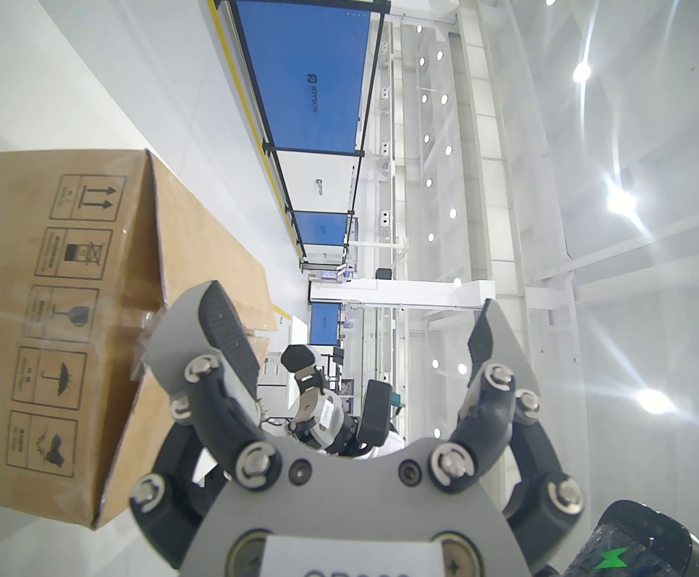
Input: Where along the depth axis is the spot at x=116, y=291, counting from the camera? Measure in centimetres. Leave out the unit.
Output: 15
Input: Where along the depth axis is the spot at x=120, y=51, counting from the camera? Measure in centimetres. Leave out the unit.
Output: 93
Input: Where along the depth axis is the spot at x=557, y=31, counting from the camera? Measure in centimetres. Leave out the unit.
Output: 366
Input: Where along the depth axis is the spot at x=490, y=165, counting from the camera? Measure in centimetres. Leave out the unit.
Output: 500
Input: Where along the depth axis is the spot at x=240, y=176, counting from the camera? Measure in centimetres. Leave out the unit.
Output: 238
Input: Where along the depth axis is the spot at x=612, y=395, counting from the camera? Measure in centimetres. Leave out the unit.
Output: 303
